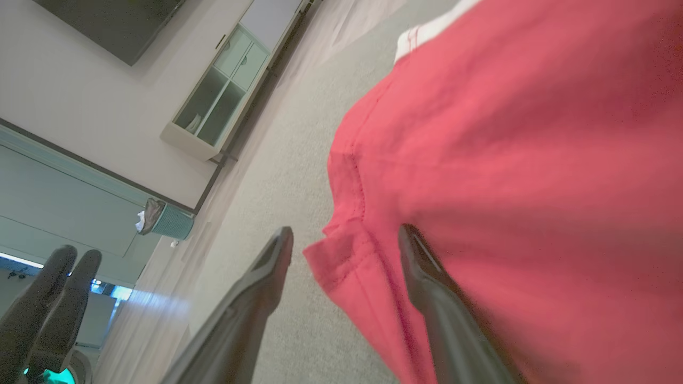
Input: Say which is nearer to the lens: pixel <170, 43> or pixel <403, 18>.
Output: Pixel <403, 18>.
Input: Is pixel <397, 125> at less than 4 cm from the camera? Yes or no?
Output: No.
Input: What is the depth value of pixel <248, 82>? Report lengths in cm.
Output: 207 cm.
Input: I want to know how far pixel <53, 64> is from the camera. Report lengths in cm.
Output: 157 cm.
Input: Compute the depth of pixel <148, 97> in camera coordinates. Report lengths in cm.
Output: 192 cm.
Input: Compute the depth of pixel <149, 255> in camera coordinates. Report lengths in cm.
Output: 240 cm.
Input: If you measured straight from pixel <397, 125> to pixel <148, 97> with a ruler, what would you get? Report lengths in cm.
Output: 248 cm.
